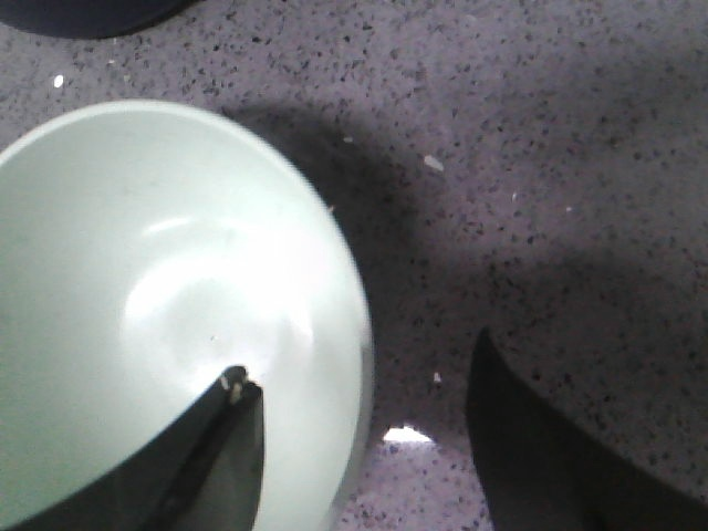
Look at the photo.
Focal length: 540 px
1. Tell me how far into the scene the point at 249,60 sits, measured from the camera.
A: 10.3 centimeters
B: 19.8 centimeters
B
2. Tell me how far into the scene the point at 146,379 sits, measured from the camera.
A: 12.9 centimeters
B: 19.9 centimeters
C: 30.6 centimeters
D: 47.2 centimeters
B
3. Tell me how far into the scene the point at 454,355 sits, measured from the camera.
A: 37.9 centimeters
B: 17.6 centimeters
B
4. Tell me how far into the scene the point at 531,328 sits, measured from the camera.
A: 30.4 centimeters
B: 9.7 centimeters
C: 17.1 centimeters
C
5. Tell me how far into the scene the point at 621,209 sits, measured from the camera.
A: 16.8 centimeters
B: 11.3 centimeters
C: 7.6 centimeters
A
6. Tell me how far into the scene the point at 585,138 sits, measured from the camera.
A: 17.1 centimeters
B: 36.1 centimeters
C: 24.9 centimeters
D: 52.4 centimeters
A
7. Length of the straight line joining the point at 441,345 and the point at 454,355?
0.5 centimeters
